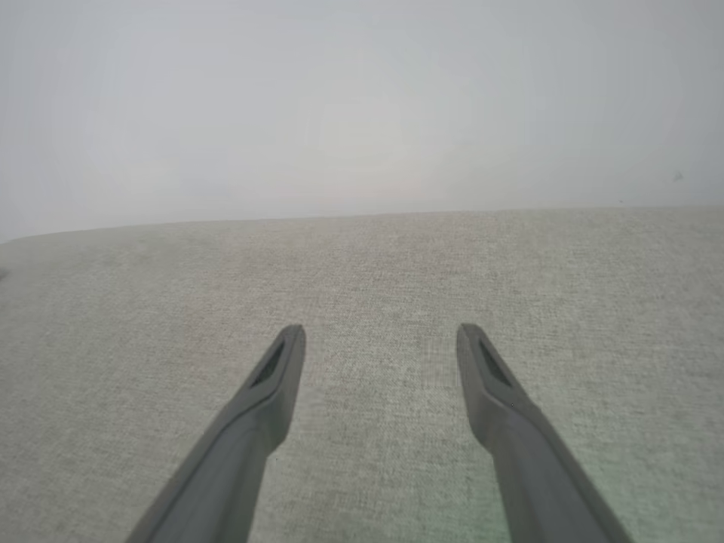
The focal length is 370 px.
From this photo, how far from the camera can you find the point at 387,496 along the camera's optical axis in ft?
0.41

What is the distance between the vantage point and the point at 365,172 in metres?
0.48

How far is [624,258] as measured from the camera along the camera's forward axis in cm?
20.9

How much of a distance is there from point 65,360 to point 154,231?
0.624ft

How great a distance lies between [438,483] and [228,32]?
0.47 meters

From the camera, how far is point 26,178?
60.4 cm

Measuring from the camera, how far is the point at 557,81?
1.233ft

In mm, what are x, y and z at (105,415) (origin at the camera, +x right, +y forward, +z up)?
(-123, 179, -69)

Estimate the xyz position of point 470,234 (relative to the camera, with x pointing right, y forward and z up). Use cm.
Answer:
(7.7, 26.4, 2.6)

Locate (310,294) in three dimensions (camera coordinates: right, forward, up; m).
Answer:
(-0.032, 0.228, -0.014)

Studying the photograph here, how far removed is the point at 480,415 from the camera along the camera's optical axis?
0.281 feet

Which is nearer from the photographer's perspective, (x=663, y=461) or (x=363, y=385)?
(x=663, y=461)

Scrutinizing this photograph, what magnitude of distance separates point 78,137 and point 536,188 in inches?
25.01

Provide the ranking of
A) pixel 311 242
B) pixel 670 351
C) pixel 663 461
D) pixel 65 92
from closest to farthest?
1. pixel 663 461
2. pixel 670 351
3. pixel 311 242
4. pixel 65 92

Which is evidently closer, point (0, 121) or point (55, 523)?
point (55, 523)

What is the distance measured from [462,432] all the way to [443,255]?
12.7 cm

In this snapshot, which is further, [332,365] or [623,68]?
[623,68]

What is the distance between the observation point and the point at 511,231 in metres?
0.26

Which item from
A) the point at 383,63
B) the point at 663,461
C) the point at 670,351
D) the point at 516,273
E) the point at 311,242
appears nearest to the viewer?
the point at 663,461

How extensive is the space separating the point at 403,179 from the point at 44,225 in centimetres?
63.6

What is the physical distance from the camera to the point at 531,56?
0.37 metres

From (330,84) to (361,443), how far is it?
1.305 ft

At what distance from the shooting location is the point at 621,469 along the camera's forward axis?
11.9cm
